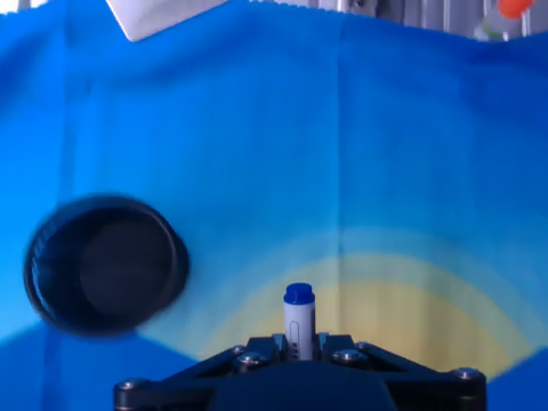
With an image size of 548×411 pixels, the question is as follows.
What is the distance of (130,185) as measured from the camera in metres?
0.417

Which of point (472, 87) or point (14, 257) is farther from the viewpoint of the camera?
point (472, 87)

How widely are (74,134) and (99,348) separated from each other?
16.8cm

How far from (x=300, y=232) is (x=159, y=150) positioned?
0.132 metres

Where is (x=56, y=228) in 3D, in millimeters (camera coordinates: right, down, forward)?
(-149, 16, 369)

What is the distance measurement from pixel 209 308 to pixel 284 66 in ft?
0.681

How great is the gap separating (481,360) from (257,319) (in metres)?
0.194

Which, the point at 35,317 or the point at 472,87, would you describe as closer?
the point at 35,317

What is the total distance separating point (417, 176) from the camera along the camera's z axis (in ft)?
1.432

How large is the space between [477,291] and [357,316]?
107 mm

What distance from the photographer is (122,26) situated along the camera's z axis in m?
0.414

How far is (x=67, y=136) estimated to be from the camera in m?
0.414

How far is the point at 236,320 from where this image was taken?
422 mm

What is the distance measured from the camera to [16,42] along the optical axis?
40.8cm

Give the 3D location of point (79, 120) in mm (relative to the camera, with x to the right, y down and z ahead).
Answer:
(-151, -66, 414)

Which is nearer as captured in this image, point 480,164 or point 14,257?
point 14,257

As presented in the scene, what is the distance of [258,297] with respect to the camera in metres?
0.424

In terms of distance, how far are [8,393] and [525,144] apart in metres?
0.470

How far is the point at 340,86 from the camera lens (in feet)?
1.415

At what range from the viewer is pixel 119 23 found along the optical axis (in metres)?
0.414

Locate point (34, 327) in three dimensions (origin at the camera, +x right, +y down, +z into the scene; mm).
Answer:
(-183, 93, 413)
